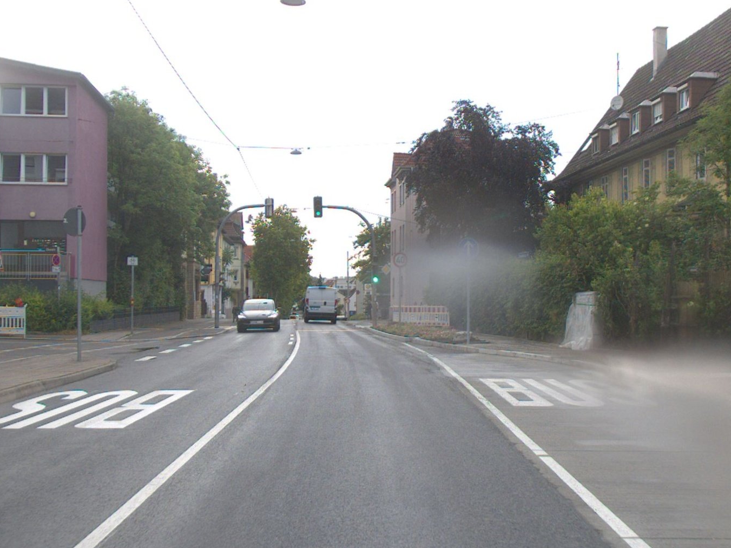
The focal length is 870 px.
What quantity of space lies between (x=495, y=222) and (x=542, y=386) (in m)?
27.9

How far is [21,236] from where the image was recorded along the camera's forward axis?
120 feet

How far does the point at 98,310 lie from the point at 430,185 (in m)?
18.5

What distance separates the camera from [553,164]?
150 ft

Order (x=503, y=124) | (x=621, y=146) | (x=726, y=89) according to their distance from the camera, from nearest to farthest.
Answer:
(x=726, y=89) < (x=621, y=146) < (x=503, y=124)

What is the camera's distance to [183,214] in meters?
43.3

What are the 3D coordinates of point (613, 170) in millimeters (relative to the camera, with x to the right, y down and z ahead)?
(11670, -4647, 40873)

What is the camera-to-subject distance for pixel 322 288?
180 ft

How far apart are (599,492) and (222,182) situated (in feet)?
185

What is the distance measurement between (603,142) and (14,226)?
1099 inches

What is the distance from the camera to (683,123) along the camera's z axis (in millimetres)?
32007

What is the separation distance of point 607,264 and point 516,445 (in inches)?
599

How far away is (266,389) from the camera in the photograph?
14.1 m

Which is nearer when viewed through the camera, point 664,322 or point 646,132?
point 664,322

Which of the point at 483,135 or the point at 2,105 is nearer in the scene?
the point at 2,105

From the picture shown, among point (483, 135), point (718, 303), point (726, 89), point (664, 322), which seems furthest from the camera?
point (483, 135)

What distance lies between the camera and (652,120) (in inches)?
1474

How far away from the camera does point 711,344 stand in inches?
767

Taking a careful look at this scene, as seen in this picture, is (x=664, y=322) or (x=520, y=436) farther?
(x=664, y=322)

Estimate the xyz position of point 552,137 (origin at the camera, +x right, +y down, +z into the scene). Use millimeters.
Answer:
(9254, -6471, 43209)

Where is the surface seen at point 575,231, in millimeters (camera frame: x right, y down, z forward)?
(6141, -1169, 25347)

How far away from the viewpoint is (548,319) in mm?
26963

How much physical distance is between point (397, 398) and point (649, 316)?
1093 cm
